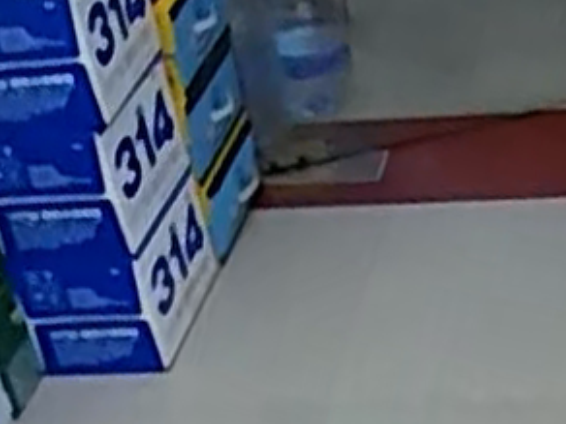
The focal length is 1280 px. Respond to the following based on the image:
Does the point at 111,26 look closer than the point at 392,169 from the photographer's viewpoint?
Yes

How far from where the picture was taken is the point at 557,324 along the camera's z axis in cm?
202.3

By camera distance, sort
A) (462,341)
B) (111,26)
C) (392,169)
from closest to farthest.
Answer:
(111,26) < (462,341) < (392,169)

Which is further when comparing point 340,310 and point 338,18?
point 338,18

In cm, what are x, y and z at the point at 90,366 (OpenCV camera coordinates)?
(-30.1, 24.3, 212.1)

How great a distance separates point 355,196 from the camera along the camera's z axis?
8.098 ft

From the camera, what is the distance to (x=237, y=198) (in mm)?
2349

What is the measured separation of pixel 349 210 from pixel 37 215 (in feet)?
2.052

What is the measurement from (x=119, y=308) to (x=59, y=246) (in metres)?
0.135

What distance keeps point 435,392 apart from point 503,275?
9.89 inches

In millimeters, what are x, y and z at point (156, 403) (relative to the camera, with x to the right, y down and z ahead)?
(-198, 303, 2121)

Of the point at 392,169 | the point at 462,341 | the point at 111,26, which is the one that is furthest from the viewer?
the point at 392,169

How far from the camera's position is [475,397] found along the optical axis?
77.46 inches

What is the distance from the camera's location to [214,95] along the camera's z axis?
2.195 m

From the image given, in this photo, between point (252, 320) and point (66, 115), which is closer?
point (66, 115)

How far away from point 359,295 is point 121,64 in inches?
23.59

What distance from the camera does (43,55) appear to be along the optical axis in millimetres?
1810

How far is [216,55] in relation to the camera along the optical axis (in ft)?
7.190

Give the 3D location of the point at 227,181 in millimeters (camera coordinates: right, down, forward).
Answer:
(-96, -56, 2322)

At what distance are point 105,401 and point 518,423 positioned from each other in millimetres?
660

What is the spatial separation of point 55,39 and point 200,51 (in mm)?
389

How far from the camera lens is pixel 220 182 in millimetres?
2293

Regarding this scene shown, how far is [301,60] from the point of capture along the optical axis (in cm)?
261.9
